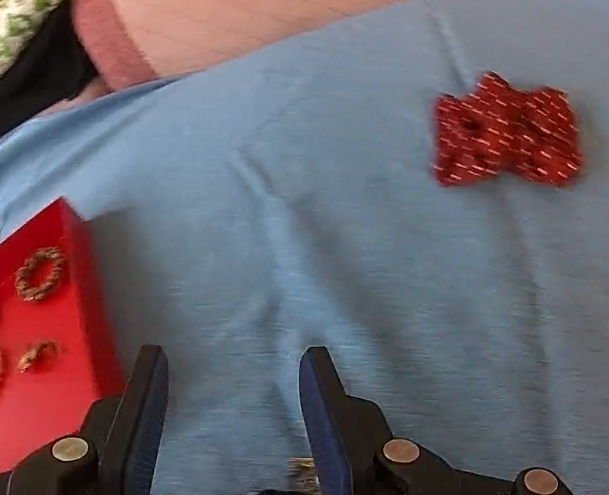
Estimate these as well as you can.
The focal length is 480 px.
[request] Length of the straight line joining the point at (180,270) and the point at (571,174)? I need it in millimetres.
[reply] I'd say 252 mm.
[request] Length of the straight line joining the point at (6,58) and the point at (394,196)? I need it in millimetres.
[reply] I'd say 605 mm.
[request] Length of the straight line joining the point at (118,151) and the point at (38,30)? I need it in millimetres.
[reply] I'd say 276 mm.
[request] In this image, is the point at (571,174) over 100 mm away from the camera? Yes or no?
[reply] Yes
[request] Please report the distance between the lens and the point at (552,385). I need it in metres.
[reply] Maybe 0.18 m.
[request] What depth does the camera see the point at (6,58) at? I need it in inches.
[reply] 22 in or so.
